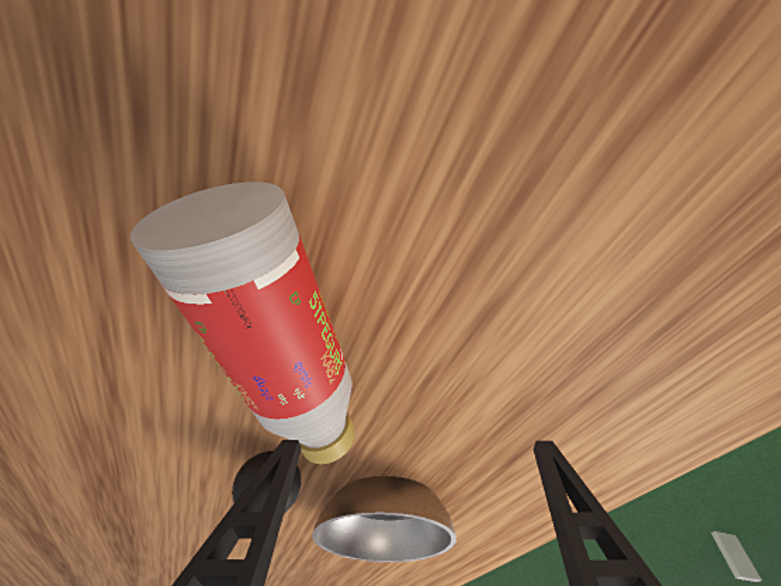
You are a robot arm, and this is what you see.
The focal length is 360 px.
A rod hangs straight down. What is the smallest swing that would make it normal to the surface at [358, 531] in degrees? 61 degrees
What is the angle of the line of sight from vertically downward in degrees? 38 degrees
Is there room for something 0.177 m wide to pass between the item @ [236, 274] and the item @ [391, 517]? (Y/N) N
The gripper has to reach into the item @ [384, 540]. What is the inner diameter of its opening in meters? 0.104 m
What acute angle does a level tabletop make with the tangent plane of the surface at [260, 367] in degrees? 10 degrees
